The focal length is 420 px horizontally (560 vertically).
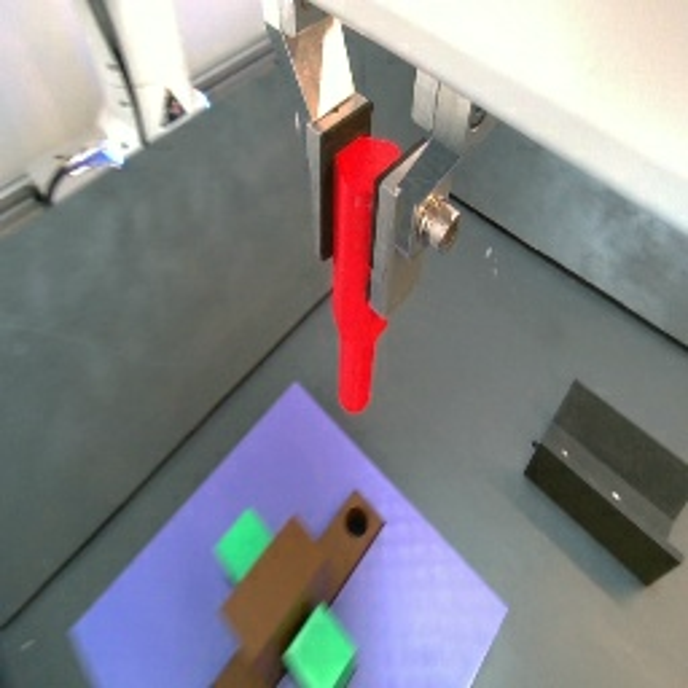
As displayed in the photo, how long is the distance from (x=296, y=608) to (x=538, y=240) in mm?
482

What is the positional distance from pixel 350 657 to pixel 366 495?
0.115 m

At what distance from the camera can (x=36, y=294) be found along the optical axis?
0.369 m

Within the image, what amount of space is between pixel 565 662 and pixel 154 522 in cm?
37.2

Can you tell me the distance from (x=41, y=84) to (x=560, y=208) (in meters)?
0.811

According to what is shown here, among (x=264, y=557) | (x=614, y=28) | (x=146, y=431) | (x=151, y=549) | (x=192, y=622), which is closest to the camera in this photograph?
(x=614, y=28)

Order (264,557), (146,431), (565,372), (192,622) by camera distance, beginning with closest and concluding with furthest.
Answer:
(264,557) < (192,622) < (146,431) < (565,372)

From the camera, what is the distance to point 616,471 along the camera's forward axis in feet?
1.332

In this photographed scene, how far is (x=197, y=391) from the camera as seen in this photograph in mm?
446

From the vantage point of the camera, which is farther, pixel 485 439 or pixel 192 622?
pixel 485 439

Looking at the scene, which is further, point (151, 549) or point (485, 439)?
point (485, 439)

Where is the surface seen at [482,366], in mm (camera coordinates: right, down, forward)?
(168, 17, 481)

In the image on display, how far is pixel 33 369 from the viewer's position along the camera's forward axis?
0.367 meters

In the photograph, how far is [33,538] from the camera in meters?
0.366

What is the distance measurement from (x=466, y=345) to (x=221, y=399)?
285 mm

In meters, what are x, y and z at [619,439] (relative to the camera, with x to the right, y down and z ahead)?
(0.275, 0.067, 0.405)

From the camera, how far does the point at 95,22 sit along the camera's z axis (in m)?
0.468

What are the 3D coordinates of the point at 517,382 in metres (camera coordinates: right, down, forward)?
(0.203, 0.030, 0.469)

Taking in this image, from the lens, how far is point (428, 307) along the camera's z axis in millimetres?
527

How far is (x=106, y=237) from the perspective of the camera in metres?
0.402

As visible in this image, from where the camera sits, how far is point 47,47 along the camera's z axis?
67.2cm

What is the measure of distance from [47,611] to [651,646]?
513 millimetres

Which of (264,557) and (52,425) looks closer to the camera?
(264,557)
